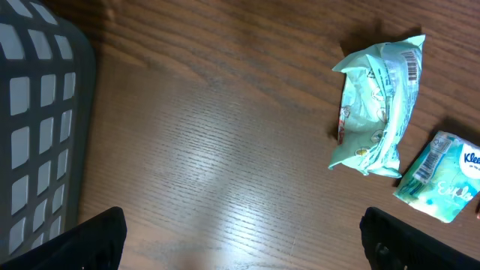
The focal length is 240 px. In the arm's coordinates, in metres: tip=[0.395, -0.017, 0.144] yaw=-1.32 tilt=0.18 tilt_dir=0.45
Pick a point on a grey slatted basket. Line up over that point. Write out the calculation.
Grey slatted basket: pixel (47, 58)
Going straight down, the gripper lands at: (246, 127)
Offset right in the image ≈ -0.131 m
Offset up in the image ≈ 0.062 m
Image right, in the arm's axes = (cos(yaw), sin(yaw)) = (cos(-1.32), sin(-1.32)) = (0.248, -0.969)
Image up, in the arm's axes = (-sin(yaw), cos(yaw)) = (0.969, 0.248)
Move = offset right × image right + offset up × image up = -0.131 × (0.248, -0.969) + 0.062 × (0.969, 0.248) = (0.028, 0.142) m
Goal = tip + move = (0.395, -0.017) + (0.028, 0.142) = (0.423, 0.125) m
Length of the move = √(0.028² + 0.142²) = 0.145 m
Lined up already (within 0.02 m)? 0.145 ≥ 0.02, so no
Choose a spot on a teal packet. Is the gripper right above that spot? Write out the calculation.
Teal packet: pixel (382, 68)
Going straight down, the gripper lands at: (246, 127)
Offset right in the image ≈ 0.103 m
Offset up in the image ≈ 0.058 m
Image right, in the arm's axes = (cos(yaw), sin(yaw)) = (cos(-1.32), sin(-1.32)) = (0.248, -0.969)
Image up, in the arm's axes = (-sin(yaw), cos(yaw)) = (0.969, 0.248)
Move = offset right × image right + offset up × image up = 0.103 × (0.248, -0.969) + 0.058 × (0.969, 0.248) = (0.082, -0.085) m
Goal = tip + move = (0.395, -0.017) + (0.082, -0.085) = (0.477, -0.102) m
Length of the move = √(0.082² + (-0.085)²) = 0.118 m
Lined up (within 0.02 m)? 0.118 ≥ 0.02, so no
